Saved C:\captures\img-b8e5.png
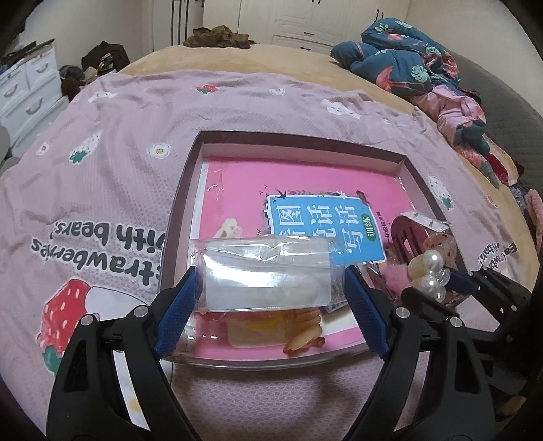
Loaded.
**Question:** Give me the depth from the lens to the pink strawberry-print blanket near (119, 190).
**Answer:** 18.7 cm.

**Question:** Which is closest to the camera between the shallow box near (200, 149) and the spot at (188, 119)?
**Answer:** The shallow box near (200, 149).

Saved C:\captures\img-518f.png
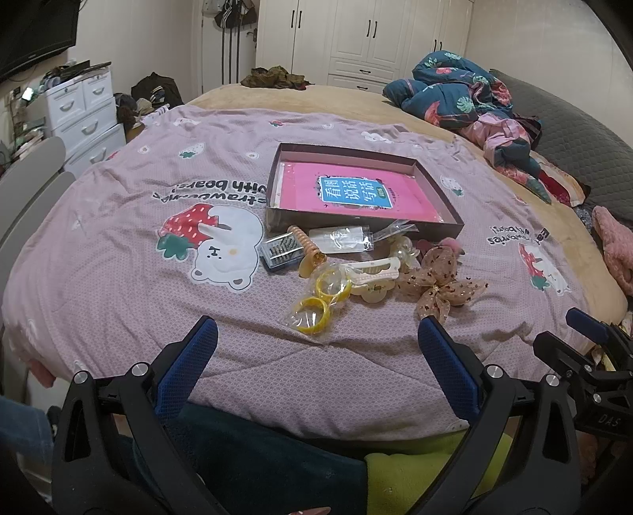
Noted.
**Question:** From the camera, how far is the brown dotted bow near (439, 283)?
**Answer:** 26.6 cm.

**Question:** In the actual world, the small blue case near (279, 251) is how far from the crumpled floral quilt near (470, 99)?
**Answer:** 129.9 cm.

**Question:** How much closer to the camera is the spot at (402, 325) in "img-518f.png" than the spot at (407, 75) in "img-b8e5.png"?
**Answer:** 43.9 cm.

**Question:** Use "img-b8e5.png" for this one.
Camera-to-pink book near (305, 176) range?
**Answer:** 25.3 cm.

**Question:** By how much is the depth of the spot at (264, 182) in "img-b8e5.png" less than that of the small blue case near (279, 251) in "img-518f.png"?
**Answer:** 3.7 cm.

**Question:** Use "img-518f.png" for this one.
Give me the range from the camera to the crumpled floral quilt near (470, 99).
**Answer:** 88.0 cm.

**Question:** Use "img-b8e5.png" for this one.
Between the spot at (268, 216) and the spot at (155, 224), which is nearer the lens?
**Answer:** The spot at (155, 224).

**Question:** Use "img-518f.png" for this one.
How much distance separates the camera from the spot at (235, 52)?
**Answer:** 227.4 cm.

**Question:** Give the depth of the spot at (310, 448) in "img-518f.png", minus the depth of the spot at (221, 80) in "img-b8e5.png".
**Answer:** -23.0 cm.

